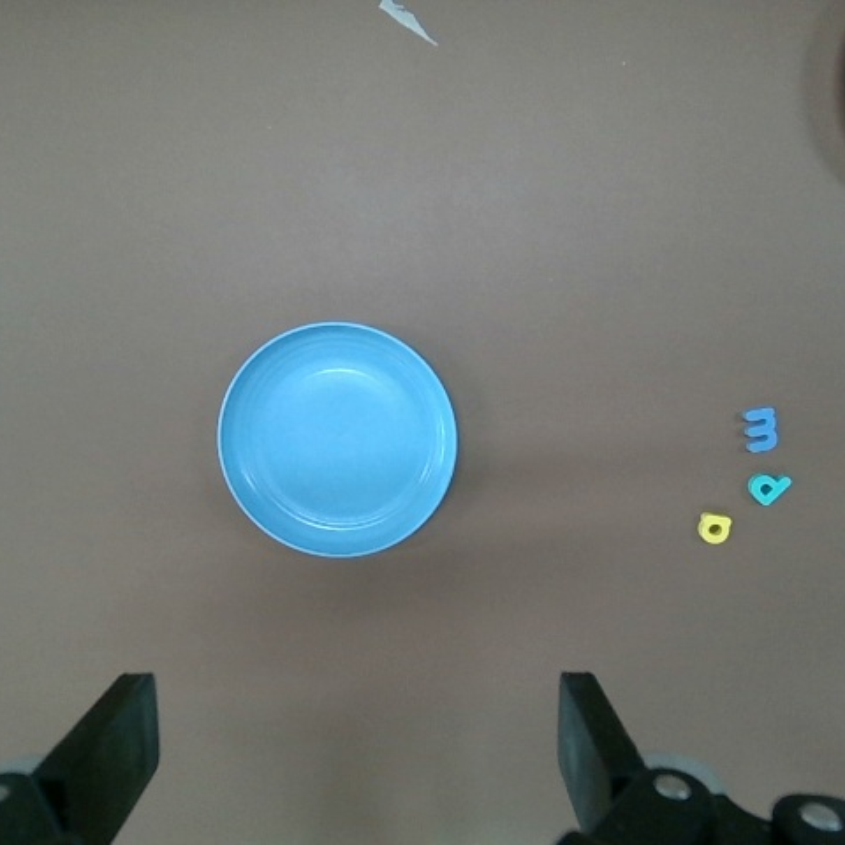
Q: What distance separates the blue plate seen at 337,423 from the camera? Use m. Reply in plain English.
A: The distance from the camera to the blue plate seen at 337,423 is 0.580 m.
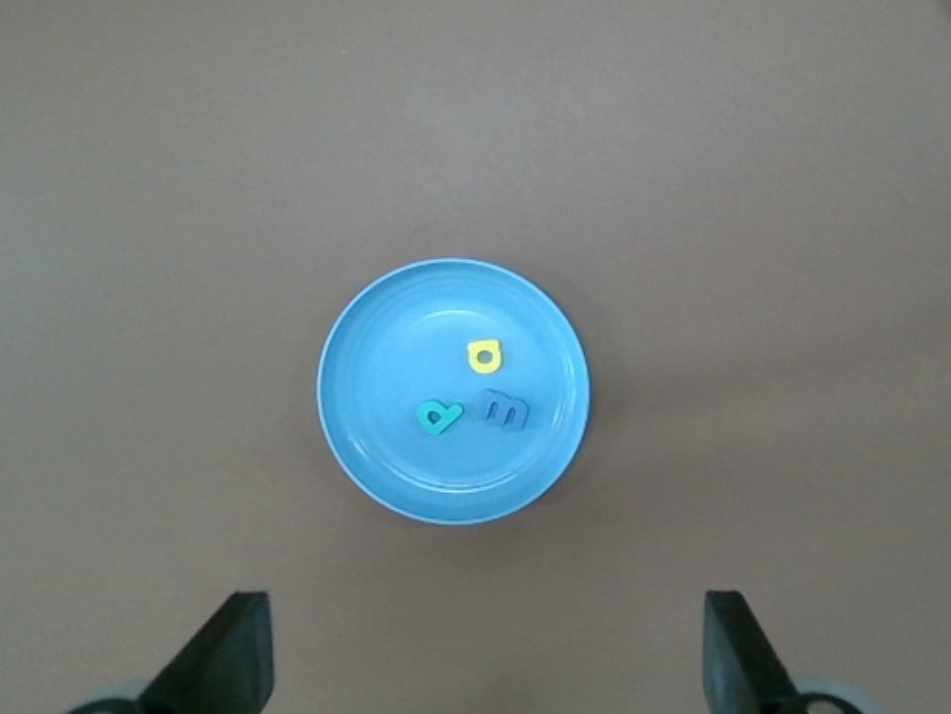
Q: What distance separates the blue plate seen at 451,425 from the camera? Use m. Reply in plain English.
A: The distance from the camera to the blue plate seen at 451,425 is 0.555 m.
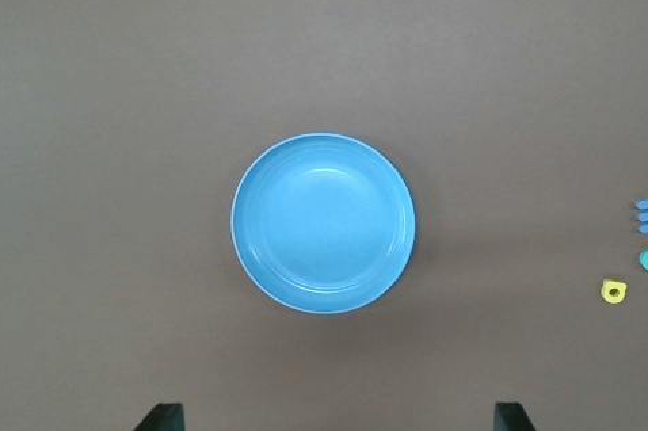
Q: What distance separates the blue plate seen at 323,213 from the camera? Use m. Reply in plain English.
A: The distance from the camera to the blue plate seen at 323,213 is 0.580 m.
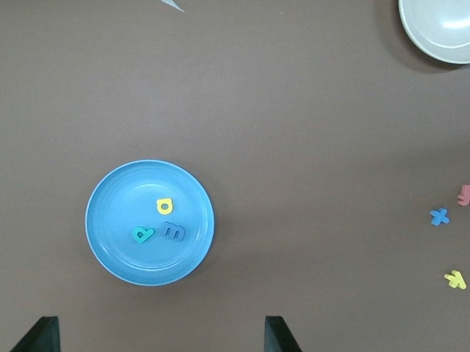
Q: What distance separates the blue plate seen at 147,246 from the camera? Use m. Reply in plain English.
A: The distance from the camera to the blue plate seen at 147,246 is 0.556 m.
